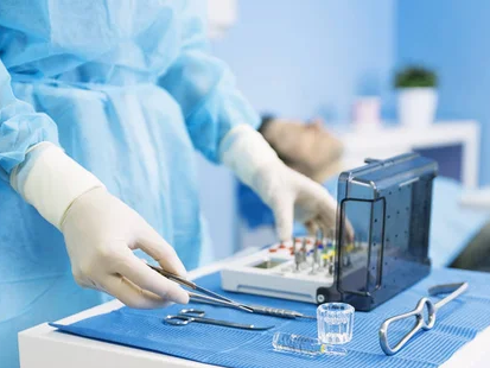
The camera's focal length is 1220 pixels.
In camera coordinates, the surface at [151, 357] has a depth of 122 centimeters.
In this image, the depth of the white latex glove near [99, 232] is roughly 127 centimeters.
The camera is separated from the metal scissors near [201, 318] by 131 centimeters.
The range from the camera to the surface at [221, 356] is 120 centimeters.
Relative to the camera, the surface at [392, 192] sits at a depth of 138 centimeters.
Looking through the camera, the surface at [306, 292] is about 139 centimeters away.
